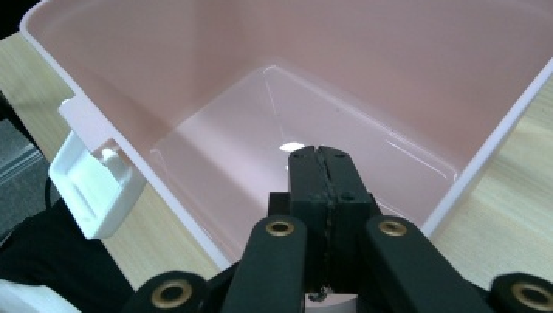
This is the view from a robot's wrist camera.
[INFO] camera range to the box near column 502, row 61: 15.6 cm
[INFO] farther item, the spot at column 474, row 55 vs the spot at column 437, row 124: the spot at column 437, row 124
[INFO] camera-to-spot at column 279, row 168 distance: 24.8 cm
[INFO] est. distance the spot at column 528, row 256 to the spot at column 474, row 55: 11.9 cm
[INFO] sensor-to-spot at column 528, row 256 distance: 18.7 cm
[INFO] sensor-to-spot at column 48, row 121 distance: 32.0 cm
[INFO] farther from lens, the spot at column 544, row 5 or the spot at column 343, row 140: the spot at column 343, row 140
